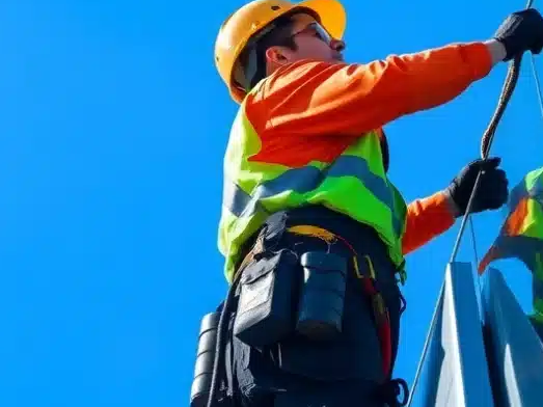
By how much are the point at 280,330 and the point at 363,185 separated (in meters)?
0.48

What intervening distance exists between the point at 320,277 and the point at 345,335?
14 cm

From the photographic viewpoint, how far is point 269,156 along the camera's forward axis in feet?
8.67

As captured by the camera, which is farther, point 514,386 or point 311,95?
point 311,95

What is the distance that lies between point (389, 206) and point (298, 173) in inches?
9.0

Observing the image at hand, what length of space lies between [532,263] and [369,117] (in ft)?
1.71

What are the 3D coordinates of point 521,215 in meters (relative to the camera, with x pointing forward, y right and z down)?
(2.47, 0.58, 0.03)

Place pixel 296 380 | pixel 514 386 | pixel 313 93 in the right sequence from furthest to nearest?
pixel 313 93
pixel 296 380
pixel 514 386

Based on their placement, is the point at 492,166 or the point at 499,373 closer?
the point at 499,373

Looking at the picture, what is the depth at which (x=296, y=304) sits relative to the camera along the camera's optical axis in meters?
2.20

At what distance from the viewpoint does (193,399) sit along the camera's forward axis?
257 cm

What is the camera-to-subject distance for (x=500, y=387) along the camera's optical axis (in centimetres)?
165

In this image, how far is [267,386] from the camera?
2.24 meters

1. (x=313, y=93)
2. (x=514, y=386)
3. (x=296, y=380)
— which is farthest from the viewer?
(x=313, y=93)

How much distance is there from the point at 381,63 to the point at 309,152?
0.28 metres

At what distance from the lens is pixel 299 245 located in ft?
7.64

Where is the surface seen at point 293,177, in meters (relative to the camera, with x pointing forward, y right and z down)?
(2.55, 0.05, -0.06)

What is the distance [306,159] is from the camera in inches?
102

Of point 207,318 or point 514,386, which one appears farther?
point 207,318

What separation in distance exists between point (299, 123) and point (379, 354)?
64 cm

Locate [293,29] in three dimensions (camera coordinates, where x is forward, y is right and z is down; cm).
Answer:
(344, 7, -55)

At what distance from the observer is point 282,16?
3.47 metres

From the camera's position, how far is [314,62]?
2.76 meters
